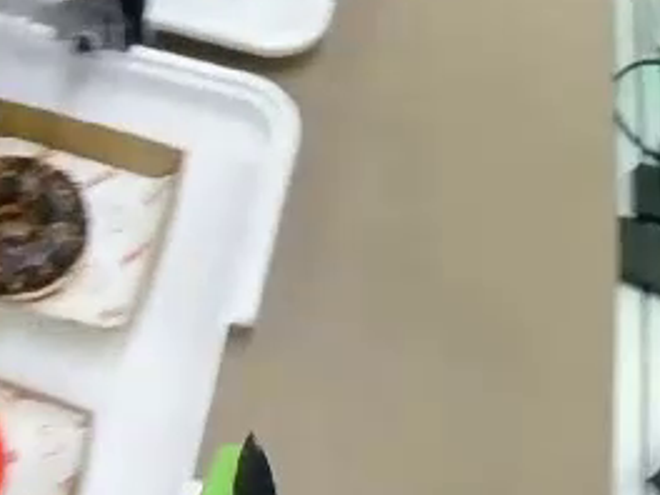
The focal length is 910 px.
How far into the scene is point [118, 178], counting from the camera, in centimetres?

57.8

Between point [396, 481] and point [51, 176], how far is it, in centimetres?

28.1

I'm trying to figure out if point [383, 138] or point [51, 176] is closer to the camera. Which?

point [51, 176]

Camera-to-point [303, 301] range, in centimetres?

57.7

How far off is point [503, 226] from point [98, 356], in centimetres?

29.0

